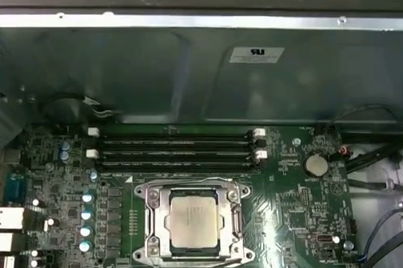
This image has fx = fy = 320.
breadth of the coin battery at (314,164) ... 21 millimetres
